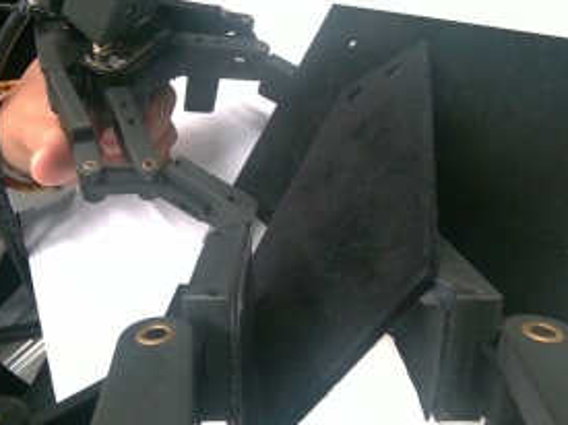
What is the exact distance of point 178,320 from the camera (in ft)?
0.230

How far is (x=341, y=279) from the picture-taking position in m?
0.085

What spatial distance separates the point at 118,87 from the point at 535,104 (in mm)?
165

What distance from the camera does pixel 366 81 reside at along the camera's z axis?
0.585ft

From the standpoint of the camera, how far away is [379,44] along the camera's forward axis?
0.605 feet

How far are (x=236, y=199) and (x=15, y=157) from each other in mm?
141

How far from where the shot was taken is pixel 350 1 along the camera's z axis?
0.322m

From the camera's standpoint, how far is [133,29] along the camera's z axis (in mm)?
208

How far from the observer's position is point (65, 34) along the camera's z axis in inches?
7.79

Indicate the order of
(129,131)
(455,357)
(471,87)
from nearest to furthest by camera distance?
(455,357), (471,87), (129,131)

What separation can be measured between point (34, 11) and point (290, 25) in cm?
18.8

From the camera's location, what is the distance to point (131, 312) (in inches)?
8.89

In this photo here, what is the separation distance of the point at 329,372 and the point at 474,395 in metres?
0.024

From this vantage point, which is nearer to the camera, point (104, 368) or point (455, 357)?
point (455, 357)

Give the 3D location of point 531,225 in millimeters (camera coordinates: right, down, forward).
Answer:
(56, 3, 102)

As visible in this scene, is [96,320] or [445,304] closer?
[445,304]

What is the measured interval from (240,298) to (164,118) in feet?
0.626

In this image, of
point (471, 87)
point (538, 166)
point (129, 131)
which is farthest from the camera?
point (129, 131)

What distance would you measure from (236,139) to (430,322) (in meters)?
0.220

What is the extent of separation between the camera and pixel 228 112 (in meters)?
0.303

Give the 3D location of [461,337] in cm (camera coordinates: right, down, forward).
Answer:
(2.8, 2.0, 7.0)

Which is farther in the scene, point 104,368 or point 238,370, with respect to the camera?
point 104,368

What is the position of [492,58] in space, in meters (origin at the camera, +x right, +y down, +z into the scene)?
(0.061, -0.045, 0.132)
